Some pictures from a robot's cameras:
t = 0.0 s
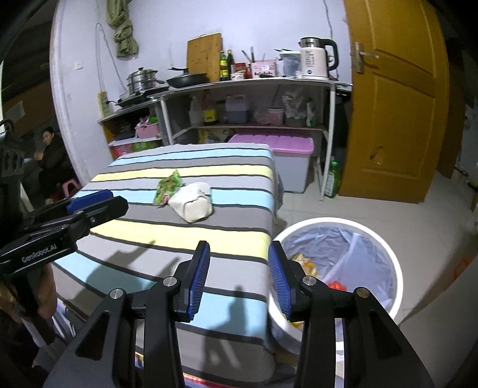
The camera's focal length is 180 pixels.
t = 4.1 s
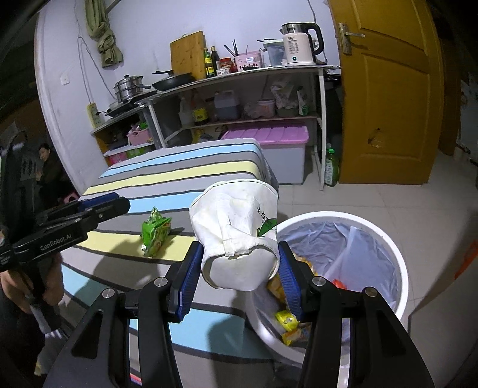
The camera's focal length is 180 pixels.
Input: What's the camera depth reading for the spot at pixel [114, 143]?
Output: Its depth is about 129.1 cm.
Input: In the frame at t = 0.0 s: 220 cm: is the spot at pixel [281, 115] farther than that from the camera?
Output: no
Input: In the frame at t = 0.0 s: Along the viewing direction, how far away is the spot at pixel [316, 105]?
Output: 108.2 cm or so.
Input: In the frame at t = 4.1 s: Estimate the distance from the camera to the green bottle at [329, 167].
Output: Roughly 98.5 cm.
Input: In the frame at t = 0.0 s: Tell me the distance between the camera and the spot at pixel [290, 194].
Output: It's about 118.0 cm away.
